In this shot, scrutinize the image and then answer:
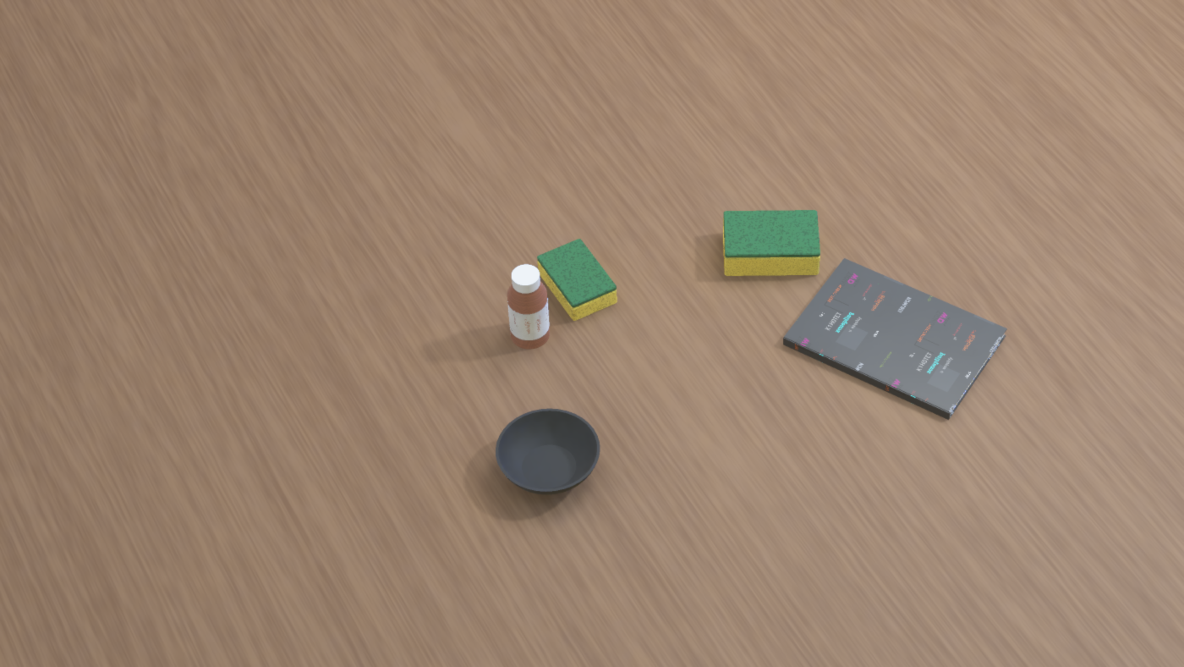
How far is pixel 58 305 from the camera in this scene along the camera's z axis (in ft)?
8.009

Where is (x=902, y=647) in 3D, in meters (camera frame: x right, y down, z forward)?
(0.303, 0.306, 2.114)

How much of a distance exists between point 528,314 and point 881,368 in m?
0.384

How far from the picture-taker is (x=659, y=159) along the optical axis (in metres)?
2.564

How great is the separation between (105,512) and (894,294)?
0.883 meters

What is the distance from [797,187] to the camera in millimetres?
2527

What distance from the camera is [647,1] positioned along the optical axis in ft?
9.027

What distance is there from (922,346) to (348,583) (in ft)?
2.192

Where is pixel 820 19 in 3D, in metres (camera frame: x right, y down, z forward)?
(0.287, -0.393, 2.718)

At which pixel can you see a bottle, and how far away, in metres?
[528,308], 2.327 metres

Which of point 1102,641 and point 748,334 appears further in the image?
point 748,334

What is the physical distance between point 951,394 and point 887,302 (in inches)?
5.62

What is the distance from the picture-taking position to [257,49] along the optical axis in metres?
2.713

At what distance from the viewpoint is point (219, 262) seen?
2.476 m

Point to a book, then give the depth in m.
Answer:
(896,338), 2.356 m

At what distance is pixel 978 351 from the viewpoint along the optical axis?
2340 mm

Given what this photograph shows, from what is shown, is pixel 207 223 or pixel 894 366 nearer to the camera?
pixel 894 366

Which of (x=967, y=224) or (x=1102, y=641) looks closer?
(x=1102, y=641)

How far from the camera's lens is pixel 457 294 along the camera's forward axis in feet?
7.983
